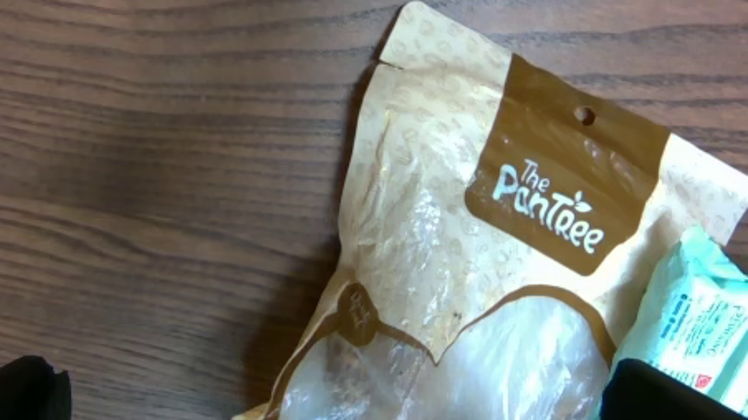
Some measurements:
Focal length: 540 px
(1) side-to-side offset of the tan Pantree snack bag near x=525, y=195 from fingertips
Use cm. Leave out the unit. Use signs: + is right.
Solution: 7.2
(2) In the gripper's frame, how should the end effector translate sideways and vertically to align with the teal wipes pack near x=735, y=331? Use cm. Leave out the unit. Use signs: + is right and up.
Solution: 14.3, -4.7
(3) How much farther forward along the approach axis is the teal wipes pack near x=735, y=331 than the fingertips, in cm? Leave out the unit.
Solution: 7.2
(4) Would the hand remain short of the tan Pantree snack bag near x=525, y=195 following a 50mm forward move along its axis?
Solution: Yes
